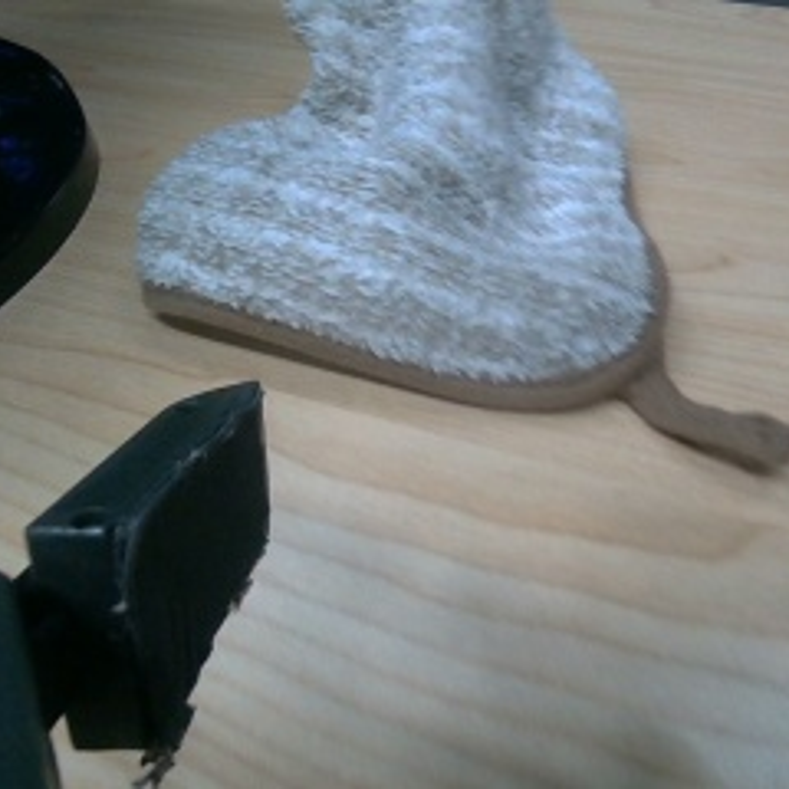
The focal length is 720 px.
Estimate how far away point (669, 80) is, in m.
0.31
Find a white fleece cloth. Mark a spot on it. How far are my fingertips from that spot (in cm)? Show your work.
Where the fingertips would meet: pixel (528, 435), depth ≈ 11.2 cm
White fleece cloth: pixel (399, 221), depth ≈ 16.7 cm
Ahead = object depth − fingertip depth = 16.7 − 11.2 = 5.5 cm
Right of the fingertips ≈ -2.6 cm
Down from the fingertips ≈ -4.7 cm
Straight-line distance = √(ahead² + right² + down²) = √(5.5² + (-2.6)² + (-4.7)²) = 7.7 cm
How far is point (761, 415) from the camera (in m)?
0.17
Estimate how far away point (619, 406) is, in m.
0.18
